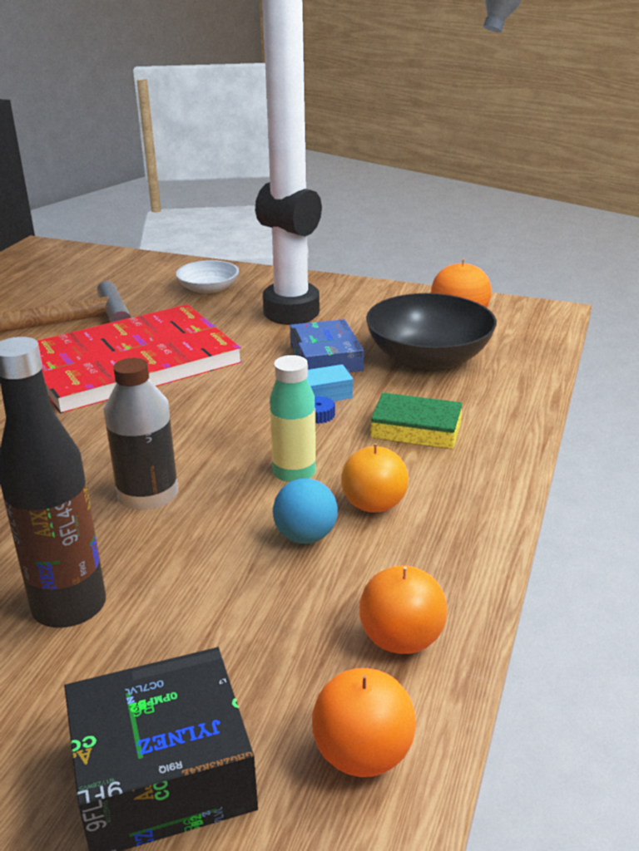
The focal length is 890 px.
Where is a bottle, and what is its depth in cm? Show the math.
Position in the image: (140, 438)
Endpoints: (128, 357), (150, 509)
Apparent size = sqrt((150 - 128)^2 + (509 - 357)^2) = 154 px
Physical size ≈ 14.4 cm
Distance from the camera = focal length * physical size / apparent size = 890 * 14.4 / 154 = 83.2 cm
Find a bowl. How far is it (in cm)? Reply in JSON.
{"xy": [430, 329], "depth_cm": 112.9}
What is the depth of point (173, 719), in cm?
55.8
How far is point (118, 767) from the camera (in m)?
0.528
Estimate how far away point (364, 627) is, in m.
0.662
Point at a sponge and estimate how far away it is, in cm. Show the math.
Position in the image: (416, 420)
Endpoints: (372, 415), (460, 426)
Apparent size = sqrt((460 - 372)^2 + (426 - 415)^2) = 89 px
Physical size ≈ 9.0 cm
Distance from the camera = focal length * physical size / apparent size = 890 * 9.0 / 89 = 90.0 cm
